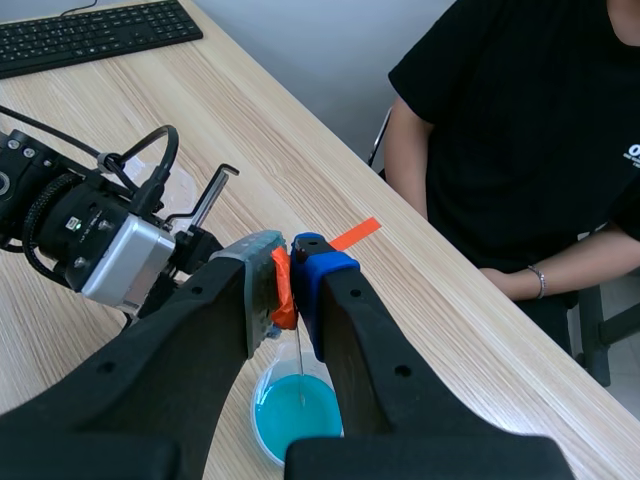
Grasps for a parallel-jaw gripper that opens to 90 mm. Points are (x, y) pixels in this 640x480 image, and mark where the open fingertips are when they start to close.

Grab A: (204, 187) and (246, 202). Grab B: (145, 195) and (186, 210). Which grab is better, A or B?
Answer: A

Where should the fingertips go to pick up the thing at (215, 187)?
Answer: [[191, 203], [232, 224]]

